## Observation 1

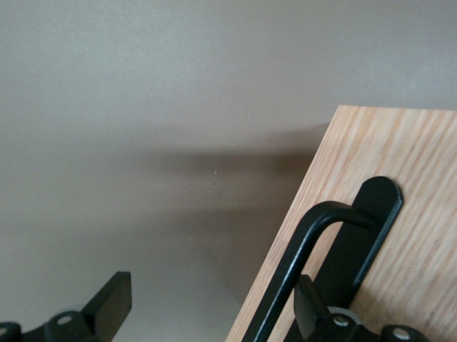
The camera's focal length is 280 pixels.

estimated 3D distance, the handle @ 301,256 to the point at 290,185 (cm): 27.5
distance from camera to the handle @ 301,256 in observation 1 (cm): 13.5
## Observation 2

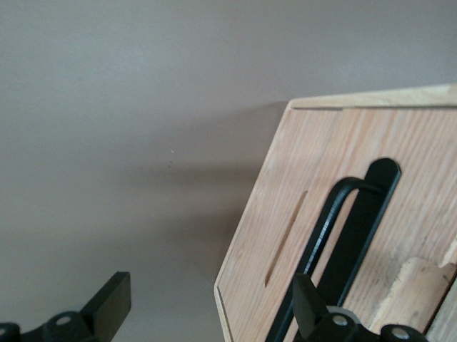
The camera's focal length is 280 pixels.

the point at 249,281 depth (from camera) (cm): 35.5
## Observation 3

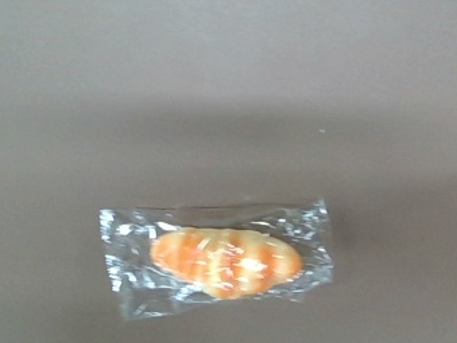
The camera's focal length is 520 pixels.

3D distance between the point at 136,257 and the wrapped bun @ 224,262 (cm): 8.5
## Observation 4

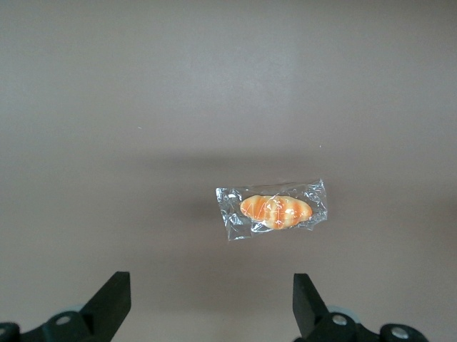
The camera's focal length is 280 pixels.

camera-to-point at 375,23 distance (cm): 46.3
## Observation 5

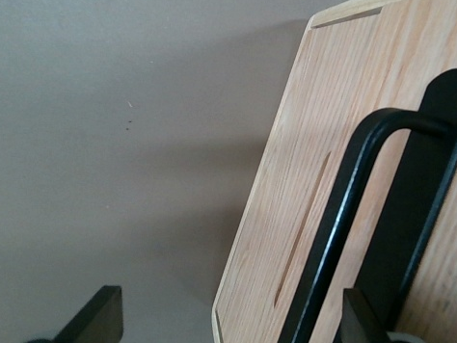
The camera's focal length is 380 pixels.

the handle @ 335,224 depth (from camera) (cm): 13.3
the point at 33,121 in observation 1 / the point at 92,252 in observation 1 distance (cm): 18.2
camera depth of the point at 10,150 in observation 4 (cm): 52.2
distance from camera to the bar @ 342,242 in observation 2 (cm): 20.4
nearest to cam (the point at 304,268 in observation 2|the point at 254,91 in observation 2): point at 304,268 in observation 2
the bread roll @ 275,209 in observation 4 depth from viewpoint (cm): 50.0
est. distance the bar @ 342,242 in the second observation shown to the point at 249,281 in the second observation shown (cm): 18.4
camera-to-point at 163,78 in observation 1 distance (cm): 33.7
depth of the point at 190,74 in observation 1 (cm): 34.1
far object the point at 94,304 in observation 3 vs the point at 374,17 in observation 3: point at 94,304 in observation 3
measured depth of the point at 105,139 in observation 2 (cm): 38.1
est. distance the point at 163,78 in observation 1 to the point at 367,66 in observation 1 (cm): 27.5
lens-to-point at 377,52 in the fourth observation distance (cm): 47.3
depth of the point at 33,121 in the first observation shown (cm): 32.5
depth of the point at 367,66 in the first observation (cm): 37.6
